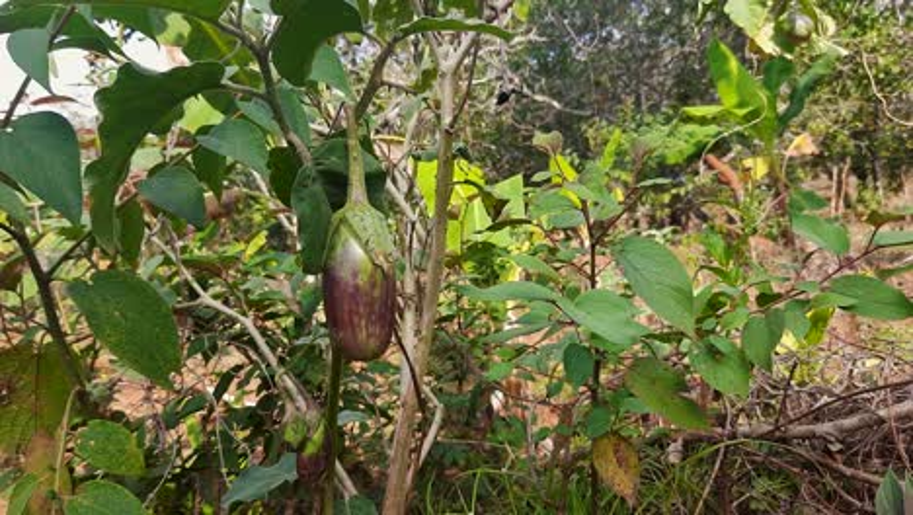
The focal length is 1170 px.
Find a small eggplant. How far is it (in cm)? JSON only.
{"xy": [359, 268], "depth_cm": 67.9}
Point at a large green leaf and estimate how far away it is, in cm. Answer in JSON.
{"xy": [133, 127], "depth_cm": 70.8}
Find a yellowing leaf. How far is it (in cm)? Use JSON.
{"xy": [617, 465], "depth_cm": 112.0}
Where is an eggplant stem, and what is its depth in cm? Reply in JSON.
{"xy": [354, 158], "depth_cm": 71.9}
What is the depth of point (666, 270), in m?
1.025
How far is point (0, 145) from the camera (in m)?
0.731
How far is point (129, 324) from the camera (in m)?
0.843
